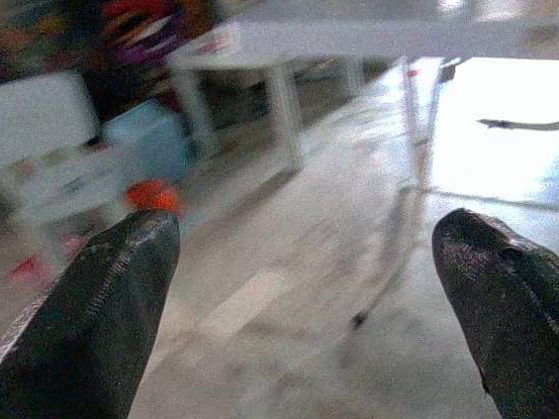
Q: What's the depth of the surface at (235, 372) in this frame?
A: Depth: 0.948 metres.
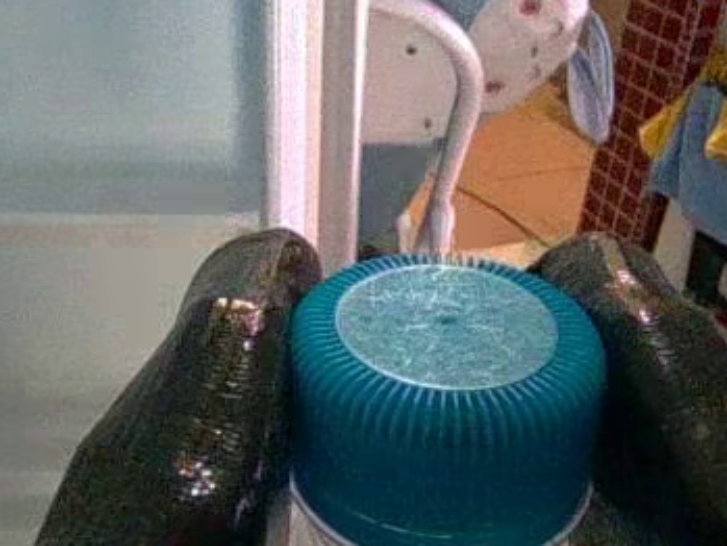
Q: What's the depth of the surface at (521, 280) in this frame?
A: Depth: 0.087 metres.
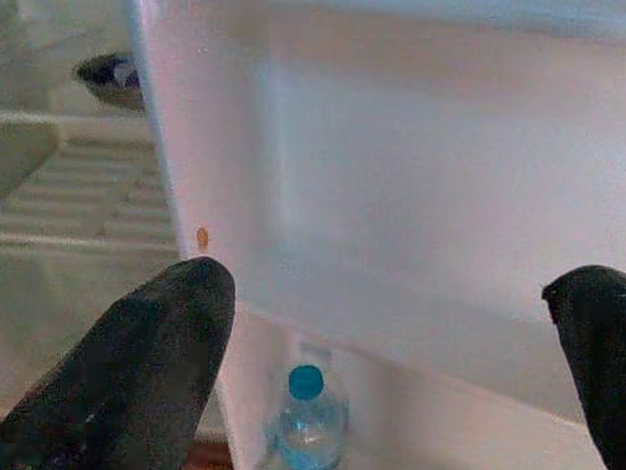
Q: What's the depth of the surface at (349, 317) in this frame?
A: Depth: 0.321 metres.
